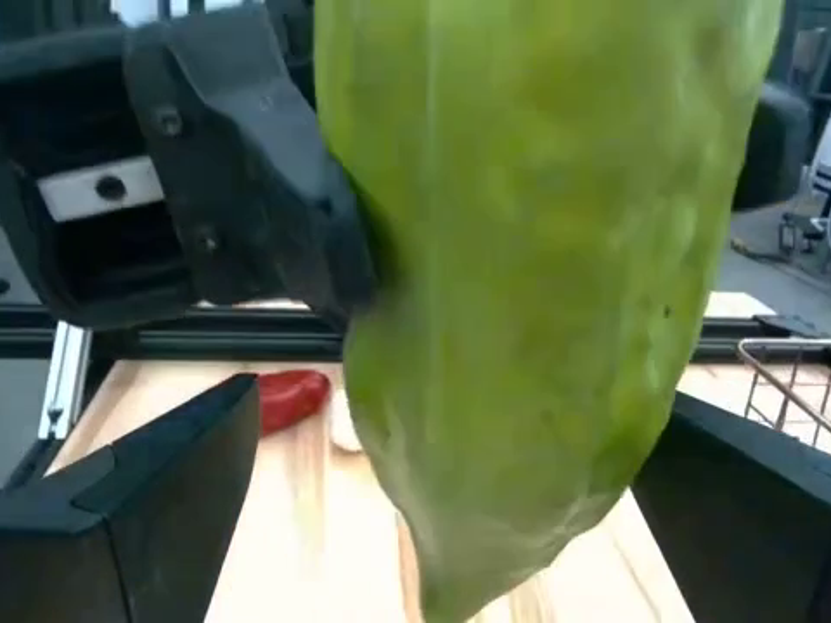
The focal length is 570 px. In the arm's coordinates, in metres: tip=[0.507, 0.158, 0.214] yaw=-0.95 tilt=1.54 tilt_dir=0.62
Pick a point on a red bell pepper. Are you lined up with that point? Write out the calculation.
Red bell pepper: pixel (296, 388)
Where the gripper would land if lowered straight down: below the picture
Offset right in the picture ≈ -0.080 m
Offset up in the picture ≈ 0.294 m
Picture right, in the arm's axes = (cos(yaw), sin(yaw)) = (cos(-0.95), sin(-0.95)) = (0.582, -0.813)
Picture up, in the arm's axes = (-sin(yaw), cos(yaw)) = (0.813, 0.582)
Move = offset right × picture right + offset up × picture up = -0.080 × (0.582, -0.813) + 0.294 × (0.813, 0.582) = (0.192, 0.236) m
Target = tip + move = (0.507, 0.158) + (0.192, 0.236) = (0.699, 0.394) m
Length of the move = √(0.192² + 0.236²) = 0.304 m
Lined up (within 0.02 m)? 0.304 ≥ 0.02, so no
